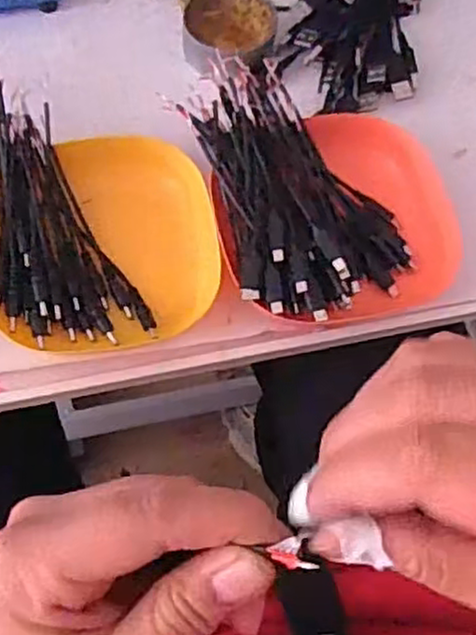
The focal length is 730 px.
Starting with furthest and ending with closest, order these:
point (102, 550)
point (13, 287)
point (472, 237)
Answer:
point (472, 237) > point (13, 287) > point (102, 550)

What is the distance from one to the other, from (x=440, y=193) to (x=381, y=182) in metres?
0.039

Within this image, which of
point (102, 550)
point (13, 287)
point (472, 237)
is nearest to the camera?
point (102, 550)

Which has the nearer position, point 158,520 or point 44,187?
point 158,520

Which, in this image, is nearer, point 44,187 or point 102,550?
point 102,550

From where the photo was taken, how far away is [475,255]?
18.43 inches

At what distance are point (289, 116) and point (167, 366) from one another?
17.3 cm

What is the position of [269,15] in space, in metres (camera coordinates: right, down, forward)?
(0.020, -0.205, 0.502)

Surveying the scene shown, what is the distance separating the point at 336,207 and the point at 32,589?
31.7 centimetres

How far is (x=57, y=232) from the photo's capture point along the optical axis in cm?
43.1

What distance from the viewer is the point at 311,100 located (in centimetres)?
50.6

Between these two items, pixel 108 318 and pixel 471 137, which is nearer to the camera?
pixel 108 318

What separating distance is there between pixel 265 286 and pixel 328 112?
149 millimetres

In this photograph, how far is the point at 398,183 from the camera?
1.533ft

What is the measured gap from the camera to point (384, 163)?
0.472 meters

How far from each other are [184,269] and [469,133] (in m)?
0.221

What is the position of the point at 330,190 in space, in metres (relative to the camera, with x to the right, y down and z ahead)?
(0.056, -0.077, 0.454)

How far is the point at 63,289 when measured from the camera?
417mm

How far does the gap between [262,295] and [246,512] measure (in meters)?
0.223

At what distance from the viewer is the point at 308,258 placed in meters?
0.420

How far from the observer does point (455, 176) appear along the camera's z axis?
492 millimetres

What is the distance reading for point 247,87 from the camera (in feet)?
1.484

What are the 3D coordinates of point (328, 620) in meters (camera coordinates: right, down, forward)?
(0.045, 0.154, 0.369)
